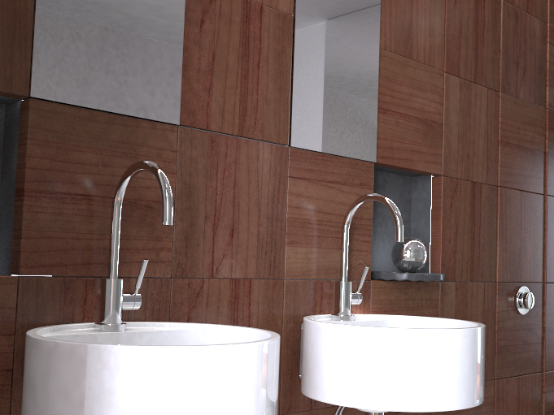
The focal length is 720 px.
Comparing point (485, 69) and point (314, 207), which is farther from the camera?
point (485, 69)

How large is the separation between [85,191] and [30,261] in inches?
6.6

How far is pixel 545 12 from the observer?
2.61m

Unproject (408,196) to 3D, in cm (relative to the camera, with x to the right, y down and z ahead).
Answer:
(41, -3, 223)

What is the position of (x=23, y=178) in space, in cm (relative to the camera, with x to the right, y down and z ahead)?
(-45, -5, 131)

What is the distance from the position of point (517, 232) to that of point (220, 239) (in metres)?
1.27

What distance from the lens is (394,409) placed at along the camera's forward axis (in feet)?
4.70

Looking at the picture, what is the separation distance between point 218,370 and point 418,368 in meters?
0.54

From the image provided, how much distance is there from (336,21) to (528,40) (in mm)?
1002

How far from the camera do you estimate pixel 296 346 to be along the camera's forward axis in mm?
1725

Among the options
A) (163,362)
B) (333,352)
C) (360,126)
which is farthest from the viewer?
(360,126)

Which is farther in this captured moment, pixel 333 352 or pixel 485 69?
pixel 485 69

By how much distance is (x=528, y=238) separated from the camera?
2480mm

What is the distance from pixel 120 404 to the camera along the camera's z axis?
1.02 meters

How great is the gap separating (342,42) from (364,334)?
796 mm

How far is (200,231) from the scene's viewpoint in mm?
1550

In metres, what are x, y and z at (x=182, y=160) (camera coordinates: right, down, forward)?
(-0.20, -0.10, 1.53)

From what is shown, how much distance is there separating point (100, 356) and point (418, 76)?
1.39m

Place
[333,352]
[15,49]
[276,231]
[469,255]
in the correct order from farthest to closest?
[469,255], [276,231], [333,352], [15,49]

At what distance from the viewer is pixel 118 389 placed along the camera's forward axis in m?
1.02

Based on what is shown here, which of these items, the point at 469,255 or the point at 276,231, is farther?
the point at 469,255

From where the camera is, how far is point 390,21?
201 cm

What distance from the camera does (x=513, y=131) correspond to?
243 centimetres
